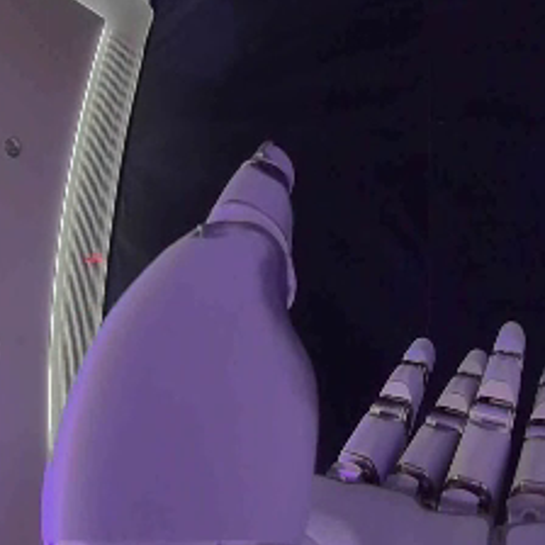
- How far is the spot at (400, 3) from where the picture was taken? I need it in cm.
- ~59.4 cm
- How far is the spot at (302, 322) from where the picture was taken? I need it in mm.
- ~668 mm
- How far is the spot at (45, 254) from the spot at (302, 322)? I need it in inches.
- ~41.0 in
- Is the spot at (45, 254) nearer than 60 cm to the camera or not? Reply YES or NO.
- NO
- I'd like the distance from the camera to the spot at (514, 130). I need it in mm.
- ~443 mm
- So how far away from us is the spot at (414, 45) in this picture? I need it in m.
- ~0.569 m
